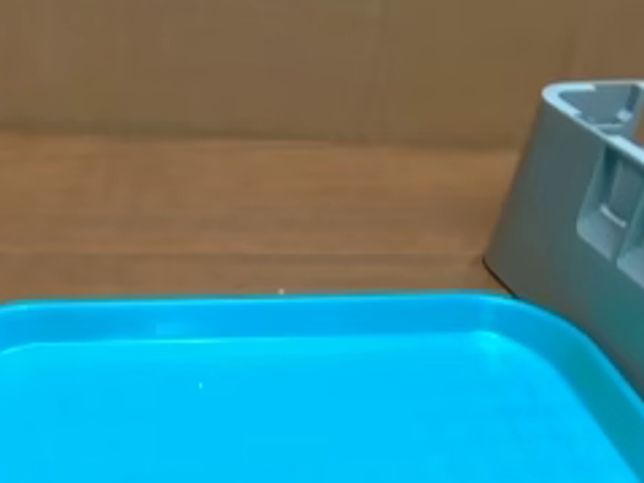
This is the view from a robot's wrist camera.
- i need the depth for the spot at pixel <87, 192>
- 0.523 m.
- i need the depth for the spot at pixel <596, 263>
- 0.425 m.
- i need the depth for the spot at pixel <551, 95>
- 0.463 m.
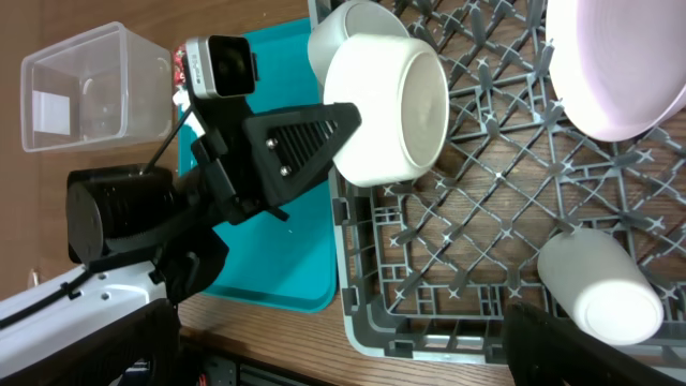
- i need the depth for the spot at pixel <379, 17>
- 0.354 m.
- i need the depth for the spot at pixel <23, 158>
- 0.867 m.
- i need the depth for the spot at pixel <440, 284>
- 0.407 m.
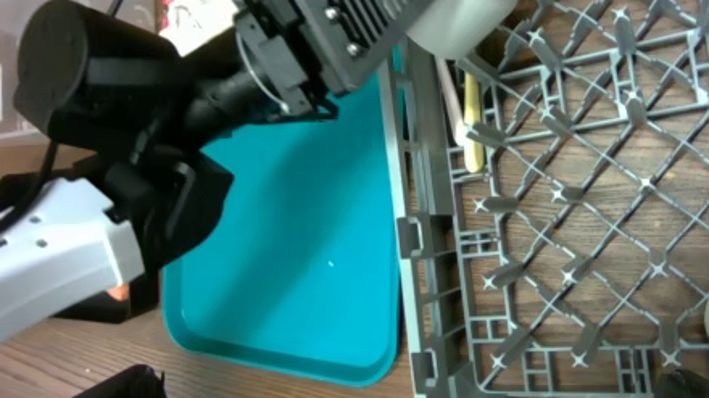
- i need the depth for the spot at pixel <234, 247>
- 0.585 m.
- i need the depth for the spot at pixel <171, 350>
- 0.635 m.
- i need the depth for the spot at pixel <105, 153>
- 0.313 m.
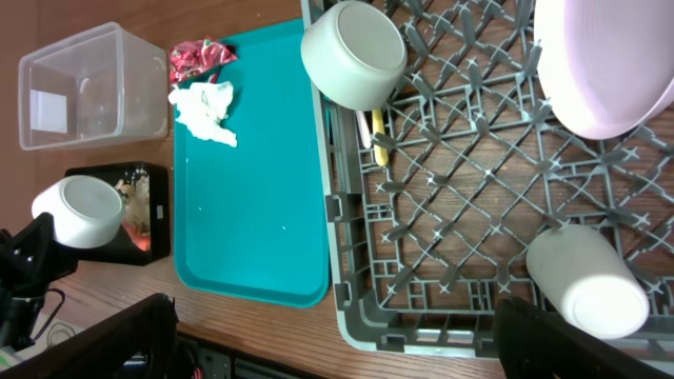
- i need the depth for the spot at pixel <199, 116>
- 0.551 m.
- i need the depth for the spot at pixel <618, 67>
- 0.260 m.
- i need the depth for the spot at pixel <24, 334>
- 0.488 m.
